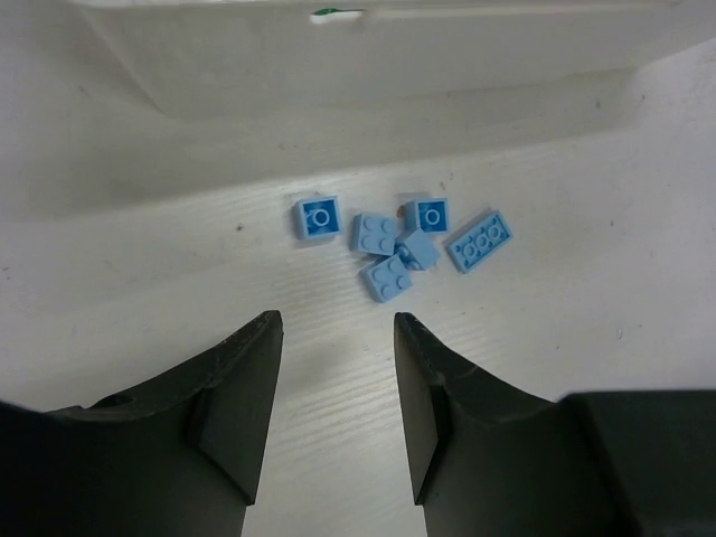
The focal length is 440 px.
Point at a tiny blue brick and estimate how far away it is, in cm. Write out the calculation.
Location: (488, 235)
Endpoints: (469, 228), (489, 255)
Size in the image = √((489 - 469)² + (255 - 228)²) = 34 px
Physical size ≈ 1.6 cm
Depth = focal length × physical size / size in the image = 440 × 1.6 / 34 = 20.7 cm
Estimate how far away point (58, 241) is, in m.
0.155
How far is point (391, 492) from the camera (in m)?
0.197
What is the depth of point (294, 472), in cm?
18.3
